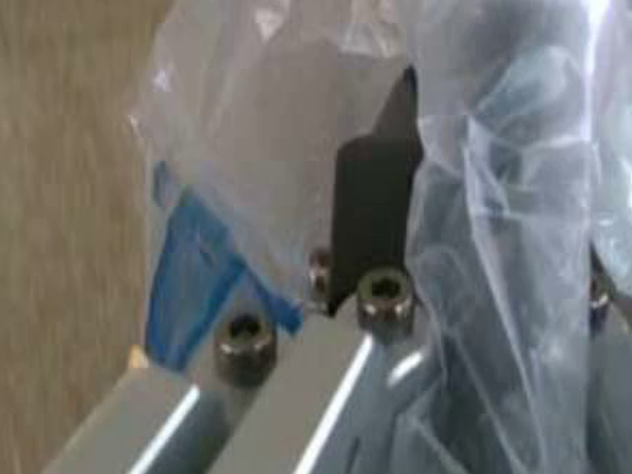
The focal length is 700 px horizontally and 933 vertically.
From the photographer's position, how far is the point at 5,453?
1.415 feet

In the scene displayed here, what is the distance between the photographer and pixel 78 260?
1.542ft

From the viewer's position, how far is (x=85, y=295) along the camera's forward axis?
1.524 feet

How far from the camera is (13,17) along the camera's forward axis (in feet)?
1.67

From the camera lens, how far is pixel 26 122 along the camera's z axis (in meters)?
0.49

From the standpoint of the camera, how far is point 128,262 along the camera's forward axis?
0.48 m

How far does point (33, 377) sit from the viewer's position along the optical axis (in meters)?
0.45

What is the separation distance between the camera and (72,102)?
1.635ft
